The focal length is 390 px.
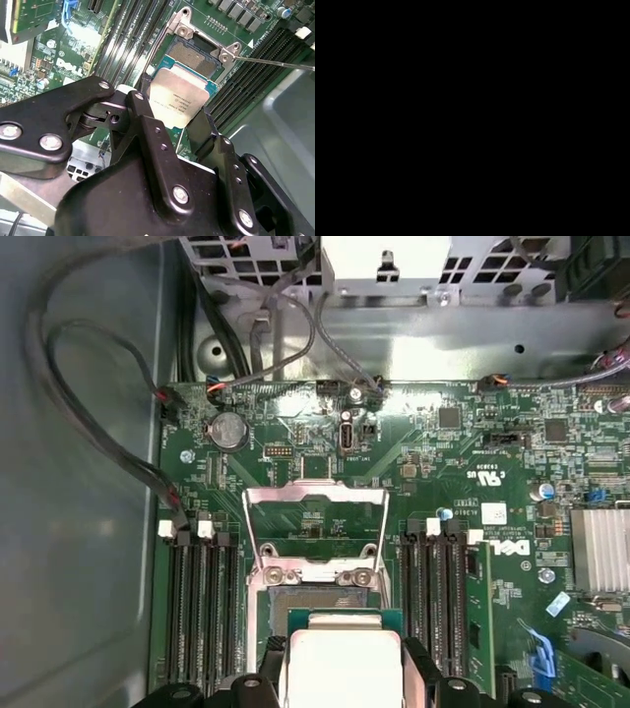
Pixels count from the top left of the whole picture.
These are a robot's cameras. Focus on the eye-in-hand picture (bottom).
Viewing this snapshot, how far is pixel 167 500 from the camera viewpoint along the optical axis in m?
0.180

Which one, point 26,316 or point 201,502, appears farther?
point 201,502

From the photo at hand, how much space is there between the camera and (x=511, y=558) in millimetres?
206

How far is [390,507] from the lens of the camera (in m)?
0.211

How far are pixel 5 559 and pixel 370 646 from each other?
12.0cm

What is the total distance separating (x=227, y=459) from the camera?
217mm

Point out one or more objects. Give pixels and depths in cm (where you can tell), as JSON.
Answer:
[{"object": "cpu cover", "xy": [315, 494]}, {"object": "green motherboard", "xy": [443, 446], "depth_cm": 21.4}]

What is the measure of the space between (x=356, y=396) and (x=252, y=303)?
0.309 feet

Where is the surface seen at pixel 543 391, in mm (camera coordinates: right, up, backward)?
(127, 47, -215)

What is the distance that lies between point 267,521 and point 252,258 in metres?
0.144

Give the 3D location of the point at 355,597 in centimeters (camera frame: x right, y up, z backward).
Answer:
(2.1, -6.3, -20.3)

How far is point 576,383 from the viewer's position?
215 millimetres

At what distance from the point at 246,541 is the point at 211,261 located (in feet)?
0.510

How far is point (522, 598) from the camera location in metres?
0.203

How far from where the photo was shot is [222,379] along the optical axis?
0.786ft

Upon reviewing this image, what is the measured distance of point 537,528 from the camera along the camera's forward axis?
206 millimetres

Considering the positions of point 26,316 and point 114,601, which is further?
point 114,601

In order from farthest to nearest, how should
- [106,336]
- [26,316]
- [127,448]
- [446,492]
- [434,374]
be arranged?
[434,374], [446,492], [127,448], [106,336], [26,316]
